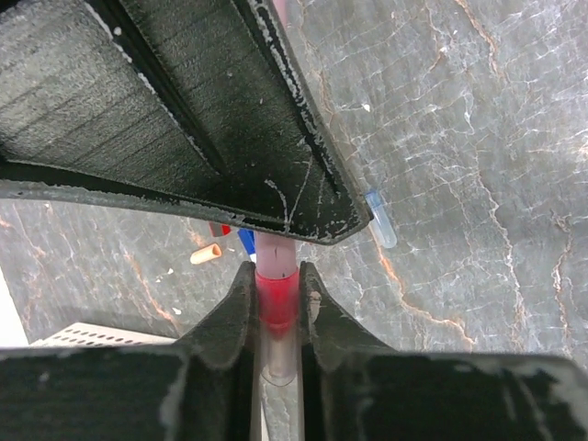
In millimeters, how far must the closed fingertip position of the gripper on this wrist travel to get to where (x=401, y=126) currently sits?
166

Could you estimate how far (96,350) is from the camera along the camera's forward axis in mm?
34

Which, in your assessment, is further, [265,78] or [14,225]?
[14,225]

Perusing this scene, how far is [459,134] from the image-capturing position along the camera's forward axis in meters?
0.257

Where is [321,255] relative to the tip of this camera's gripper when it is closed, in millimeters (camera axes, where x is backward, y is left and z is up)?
(-178, -27, -10)

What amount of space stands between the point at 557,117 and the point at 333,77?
0.140 meters

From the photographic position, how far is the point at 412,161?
27.4cm

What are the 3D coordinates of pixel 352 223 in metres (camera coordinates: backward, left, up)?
(-0.096, -0.014, -0.001)

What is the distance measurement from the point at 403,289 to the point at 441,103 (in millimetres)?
139

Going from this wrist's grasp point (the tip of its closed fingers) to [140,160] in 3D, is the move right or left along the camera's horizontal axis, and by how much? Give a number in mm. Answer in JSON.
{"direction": "left", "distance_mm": 26}

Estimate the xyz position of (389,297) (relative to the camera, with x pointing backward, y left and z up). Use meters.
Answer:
(-0.314, -0.075, -0.061)

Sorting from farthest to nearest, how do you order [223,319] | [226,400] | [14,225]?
[14,225] → [223,319] → [226,400]

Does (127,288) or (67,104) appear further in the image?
(127,288)

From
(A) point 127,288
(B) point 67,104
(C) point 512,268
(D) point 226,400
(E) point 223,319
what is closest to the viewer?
(D) point 226,400

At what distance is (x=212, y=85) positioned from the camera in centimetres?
7.6

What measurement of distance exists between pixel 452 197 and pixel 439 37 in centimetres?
10.2

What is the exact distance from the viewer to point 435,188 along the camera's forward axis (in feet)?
0.899

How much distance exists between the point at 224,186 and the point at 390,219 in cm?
22.4

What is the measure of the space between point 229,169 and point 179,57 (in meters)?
0.024

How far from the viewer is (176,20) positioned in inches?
2.74

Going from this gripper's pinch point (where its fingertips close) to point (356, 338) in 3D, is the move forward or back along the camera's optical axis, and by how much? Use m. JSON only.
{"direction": "back", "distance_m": 0.070}

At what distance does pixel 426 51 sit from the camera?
0.819 feet

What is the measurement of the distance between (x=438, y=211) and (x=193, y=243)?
22.5cm

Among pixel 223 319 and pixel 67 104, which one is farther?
pixel 223 319

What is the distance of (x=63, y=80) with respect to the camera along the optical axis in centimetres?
6.8

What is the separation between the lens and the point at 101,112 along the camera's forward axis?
0.073 metres

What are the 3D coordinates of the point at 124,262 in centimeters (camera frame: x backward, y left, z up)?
(-43.3, 18.7, -4.6)
